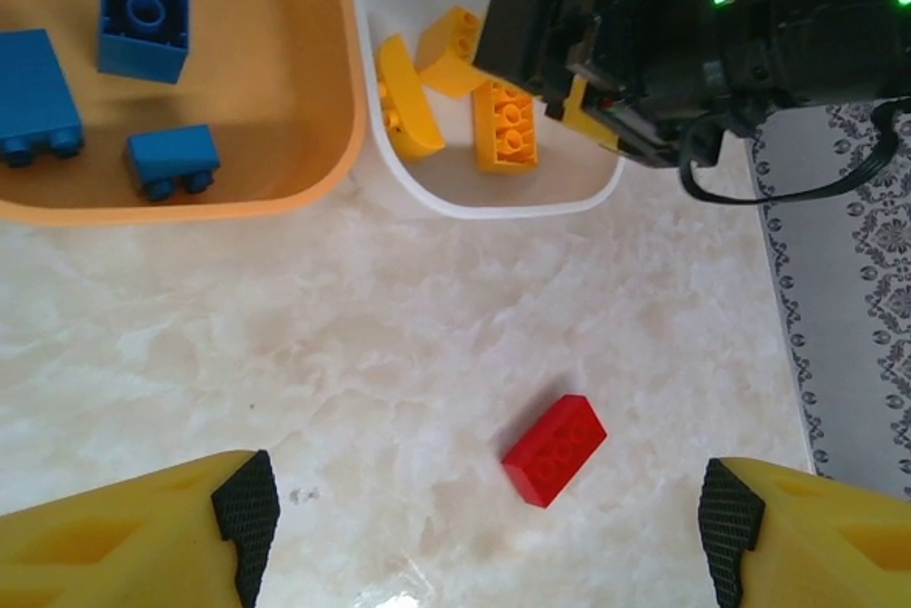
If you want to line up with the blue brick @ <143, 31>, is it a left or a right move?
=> left
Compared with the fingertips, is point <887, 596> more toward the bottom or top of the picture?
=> Bottom.
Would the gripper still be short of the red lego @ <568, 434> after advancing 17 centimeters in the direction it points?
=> Yep.
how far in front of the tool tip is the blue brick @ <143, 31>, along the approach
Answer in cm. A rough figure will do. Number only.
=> 19
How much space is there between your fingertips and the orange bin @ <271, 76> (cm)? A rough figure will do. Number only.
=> 27
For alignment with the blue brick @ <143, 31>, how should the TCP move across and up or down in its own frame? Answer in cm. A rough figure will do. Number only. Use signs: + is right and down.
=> -14, -5
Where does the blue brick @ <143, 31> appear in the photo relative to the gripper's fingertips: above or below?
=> Above.
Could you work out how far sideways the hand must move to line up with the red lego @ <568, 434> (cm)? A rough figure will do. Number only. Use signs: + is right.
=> 5
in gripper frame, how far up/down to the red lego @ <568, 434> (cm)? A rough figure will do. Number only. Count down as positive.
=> 18
